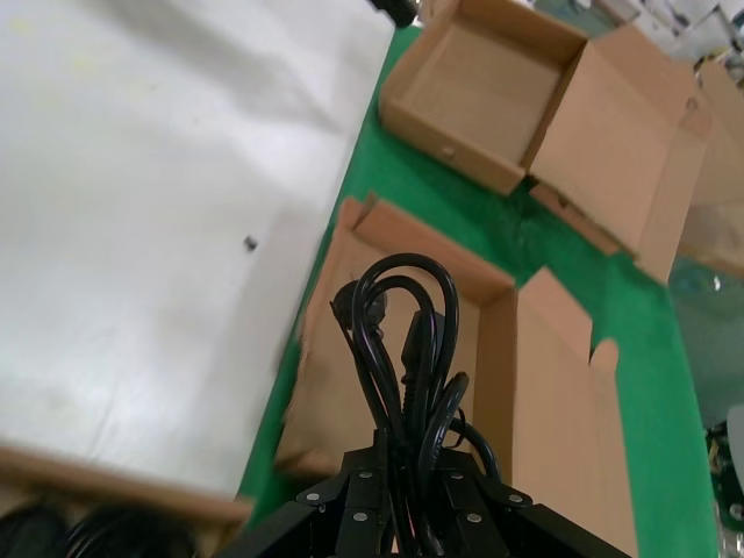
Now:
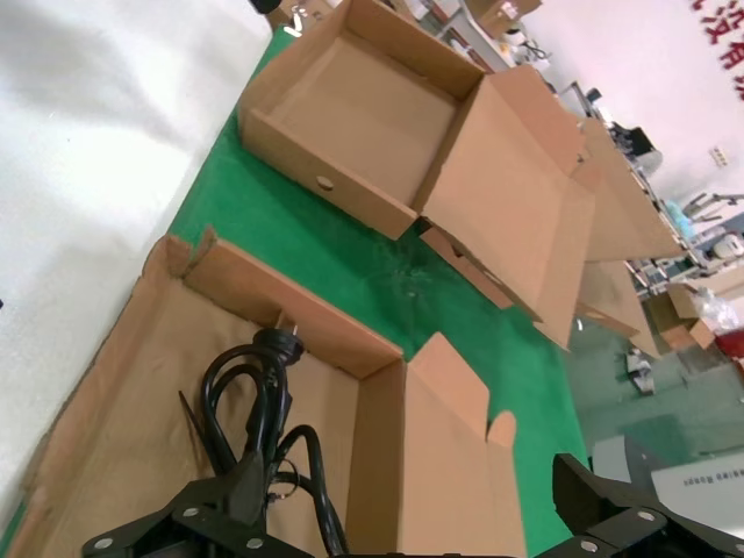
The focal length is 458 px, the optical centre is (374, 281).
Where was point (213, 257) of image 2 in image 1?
[375, 213]
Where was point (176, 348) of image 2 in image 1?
[353, 275]
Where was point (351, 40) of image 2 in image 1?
[464, 24]
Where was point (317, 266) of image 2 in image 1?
[444, 219]
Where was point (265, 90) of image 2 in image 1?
[398, 80]
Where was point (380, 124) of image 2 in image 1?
[492, 97]
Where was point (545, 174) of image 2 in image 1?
[650, 126]
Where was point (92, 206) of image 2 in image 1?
[291, 181]
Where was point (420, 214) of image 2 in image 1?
[528, 172]
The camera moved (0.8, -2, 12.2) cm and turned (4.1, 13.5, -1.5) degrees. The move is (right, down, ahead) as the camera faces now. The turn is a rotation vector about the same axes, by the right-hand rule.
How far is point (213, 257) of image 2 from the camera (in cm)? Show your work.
Match in image 1: (375, 213)
Lens distortion: small
Corrected for the turn = (375, 213) rotated by (-4.1, -13.5, 1.5) degrees = (267, 244)
Shift in x = 267 - 213 = 54 px
Pixels from centre = 267 - 374 = -107 px
Depth = (focal length × move right - pixels from centre × move ahead) / shift = (458 × 0.8 - (-107) × 12.2) / 54 = (366.4 - (-1305.4)) / 54 = 1671.8 / 54 = 31.0 cm
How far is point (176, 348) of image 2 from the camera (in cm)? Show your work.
Match in image 1: (353, 275)
Lens distortion: small
Corrected for the turn = (353, 275) rotated by (-4.1, -13.5, 1.5) degrees = (241, 306)
Shift in x = 241 - 176 = 65 px
Pixels from centre = 241 - 374 = -133 px
Depth = (focal length × move right - pixels from centre × move ahead) / shift = (458 × 0.8 - (-133) × 12.2) / 65 = (366.4 - (-1622.6)) / 65 = 1989 / 65 = 30.6 cm
